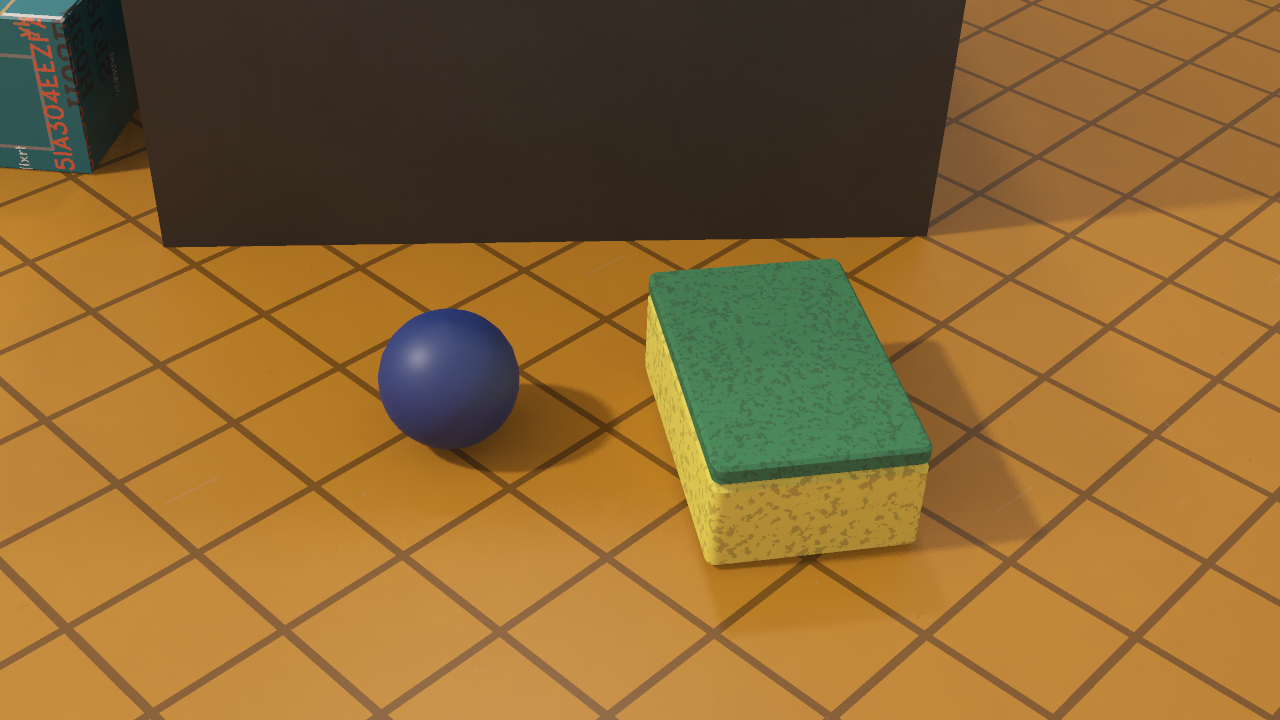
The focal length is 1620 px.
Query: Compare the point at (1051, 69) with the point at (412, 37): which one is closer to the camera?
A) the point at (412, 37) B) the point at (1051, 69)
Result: A
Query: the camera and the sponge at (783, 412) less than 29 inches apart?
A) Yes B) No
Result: A
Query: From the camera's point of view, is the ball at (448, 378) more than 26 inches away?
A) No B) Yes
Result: A
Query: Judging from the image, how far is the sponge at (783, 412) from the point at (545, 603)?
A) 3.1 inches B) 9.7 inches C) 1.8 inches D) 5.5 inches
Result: A
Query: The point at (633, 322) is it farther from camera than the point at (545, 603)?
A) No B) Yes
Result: B
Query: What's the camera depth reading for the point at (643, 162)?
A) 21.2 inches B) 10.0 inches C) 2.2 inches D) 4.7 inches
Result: A
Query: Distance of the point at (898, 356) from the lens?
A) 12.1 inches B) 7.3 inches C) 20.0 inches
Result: C
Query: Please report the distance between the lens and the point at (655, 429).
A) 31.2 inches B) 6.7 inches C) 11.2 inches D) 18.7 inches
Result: D
